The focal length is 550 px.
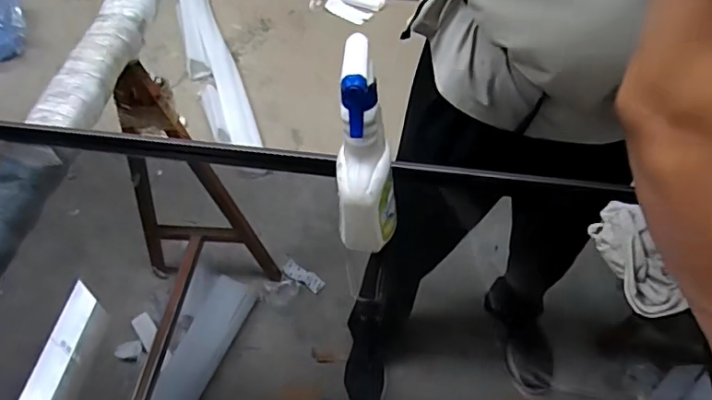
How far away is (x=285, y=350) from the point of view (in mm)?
1472

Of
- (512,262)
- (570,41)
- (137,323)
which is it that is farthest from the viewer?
(137,323)

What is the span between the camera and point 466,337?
4.543ft

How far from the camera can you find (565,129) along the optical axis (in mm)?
749

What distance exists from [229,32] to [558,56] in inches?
84.52

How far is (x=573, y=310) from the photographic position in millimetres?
1395

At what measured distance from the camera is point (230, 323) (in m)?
1.503

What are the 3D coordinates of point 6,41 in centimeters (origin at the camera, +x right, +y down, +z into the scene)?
(-152.3, -69.4, 238.9)

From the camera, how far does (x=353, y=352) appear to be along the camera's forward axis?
1410 mm

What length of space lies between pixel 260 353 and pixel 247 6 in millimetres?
1678

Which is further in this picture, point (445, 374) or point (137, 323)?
point (137, 323)

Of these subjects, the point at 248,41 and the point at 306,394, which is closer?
the point at 306,394

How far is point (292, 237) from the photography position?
1.690 meters

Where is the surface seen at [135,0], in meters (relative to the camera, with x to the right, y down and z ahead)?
(-0.425, -0.384, 1.054)

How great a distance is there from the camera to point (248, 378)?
142.9cm

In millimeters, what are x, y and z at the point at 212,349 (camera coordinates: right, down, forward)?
(-382, 400, 1460)

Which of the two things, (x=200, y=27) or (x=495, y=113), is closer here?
(x=495, y=113)

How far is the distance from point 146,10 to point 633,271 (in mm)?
953

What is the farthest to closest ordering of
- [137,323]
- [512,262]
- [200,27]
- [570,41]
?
[200,27]
[137,323]
[512,262]
[570,41]

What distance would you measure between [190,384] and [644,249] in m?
1.191

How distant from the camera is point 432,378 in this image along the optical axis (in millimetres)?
1378

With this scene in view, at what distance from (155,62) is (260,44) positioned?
52.0 cm

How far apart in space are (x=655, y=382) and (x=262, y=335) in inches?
39.60
